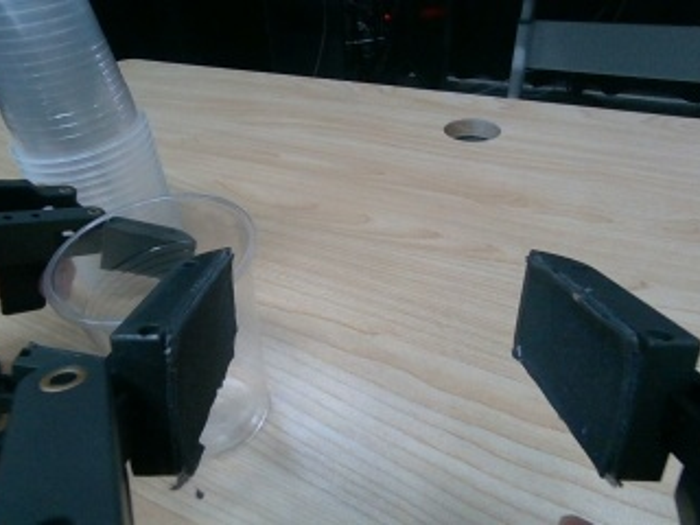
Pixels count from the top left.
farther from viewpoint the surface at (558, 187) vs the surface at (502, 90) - The surface at (502, 90)
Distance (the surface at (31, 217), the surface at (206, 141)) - 11.0 inches
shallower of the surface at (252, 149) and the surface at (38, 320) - The surface at (38, 320)
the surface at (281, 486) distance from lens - 7.4 inches
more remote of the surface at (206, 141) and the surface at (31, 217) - The surface at (206, 141)
